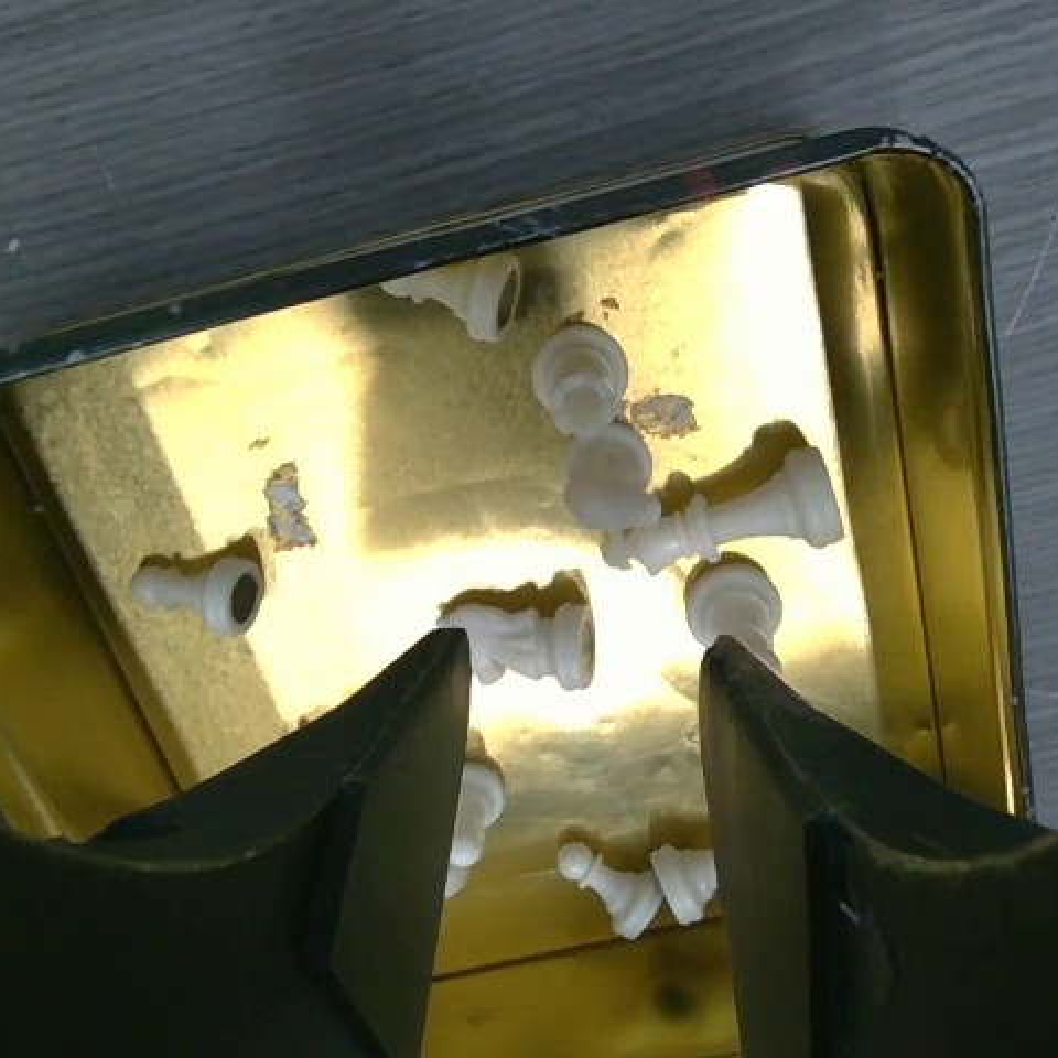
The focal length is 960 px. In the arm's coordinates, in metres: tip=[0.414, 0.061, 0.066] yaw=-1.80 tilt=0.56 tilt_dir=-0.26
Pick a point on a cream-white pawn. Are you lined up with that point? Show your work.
Cream-white pawn: pixel (631, 891)
Spot straight below the gripper: (575, 553)
Offset right in the image ~ 0.012 m
Offset up in the image ~ -0.083 m
Image right, in the arm's axes = (cos(yaw), sin(yaw)) = (cos(-1.80), sin(-1.80)) = (-0.227, -0.974)
Image up, in the arm's axes = (-sin(yaw), cos(yaw)) = (0.974, -0.227)
Move = offset right * image right + offset up * image up = 0.012 * (-0.227, -0.974) + (-0.083) * (0.974, -0.227) = (-0.084, 0.007) m
Goal = tip + move = (0.414, 0.061) + (-0.084, 0.007) = (0.330, 0.068) m
Length of the move = sqrt((-0.084)**2 + 0.007**2) = 0.084 m
Lined up (within 0.02 m)? 0.084 >= 0.02, so no
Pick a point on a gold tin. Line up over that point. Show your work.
Gold tin: pixel (60, 461)
Spot straight below the gripper: (575, 553)
Offset right in the image ~ -0.101 m
Offset up in the image ~ 0.021 m
Image right, in the arm's axes = (cos(yaw), sin(yaw)) = (cos(-1.80), sin(-1.80)) = (-0.227, -0.974)
Image up, in the arm's axes = (-sin(yaw), cos(yaw)) = (0.974, -0.227)
Move = offset right * image right + offset up * image up = -0.101 * (-0.227, -0.974) + 0.021 * (0.974, -0.227) = (0.043, 0.094) m
Goal = tip + move = (0.414, 0.061) + (0.043, 0.094) = (0.457, 0.155) m
Length of the move = sqrt(0.043**2 + 0.094**2) = 0.103 m
Already lined up (within 0.02 m)? 0.103 >= 0.02, so no
